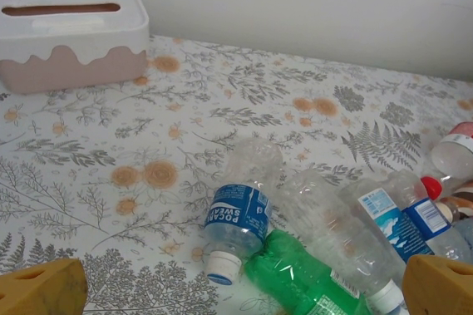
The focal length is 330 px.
For the green plastic bottle at (307, 285) to line up with the gripper, a person would need to move it in this view to the left.
best vertical move in the frame to get away from the green plastic bottle at (307, 285): up
